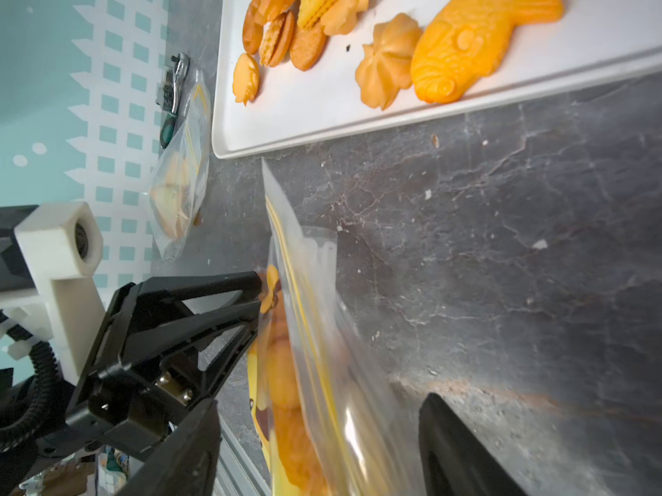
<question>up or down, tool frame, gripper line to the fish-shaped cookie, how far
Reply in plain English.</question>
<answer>You need 10.5 centimetres up.</answer>
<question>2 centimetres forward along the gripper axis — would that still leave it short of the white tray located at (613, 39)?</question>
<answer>Yes.</answer>
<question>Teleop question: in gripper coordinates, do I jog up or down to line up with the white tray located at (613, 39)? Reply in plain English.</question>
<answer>Move the gripper up.</answer>
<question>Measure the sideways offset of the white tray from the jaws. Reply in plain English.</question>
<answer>Maybe 10.0 centimetres right.</answer>
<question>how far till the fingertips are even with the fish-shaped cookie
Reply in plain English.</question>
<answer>Still 8.6 centimetres.</answer>
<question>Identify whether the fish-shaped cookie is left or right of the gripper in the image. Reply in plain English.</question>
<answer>From what I can see, right.</answer>
